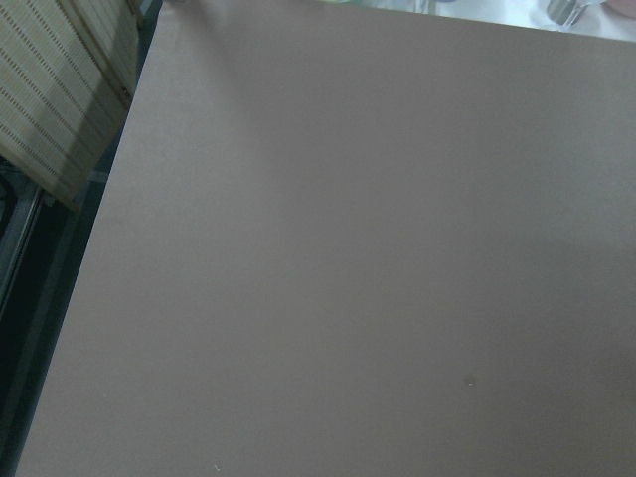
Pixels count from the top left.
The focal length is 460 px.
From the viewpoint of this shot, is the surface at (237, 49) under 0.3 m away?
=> No.
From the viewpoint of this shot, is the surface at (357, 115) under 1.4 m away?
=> Yes.
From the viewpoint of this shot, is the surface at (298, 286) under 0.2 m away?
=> No.
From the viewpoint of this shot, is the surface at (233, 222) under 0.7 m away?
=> Yes.
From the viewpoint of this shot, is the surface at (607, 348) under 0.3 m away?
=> No.
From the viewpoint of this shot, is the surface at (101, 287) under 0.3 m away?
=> No.
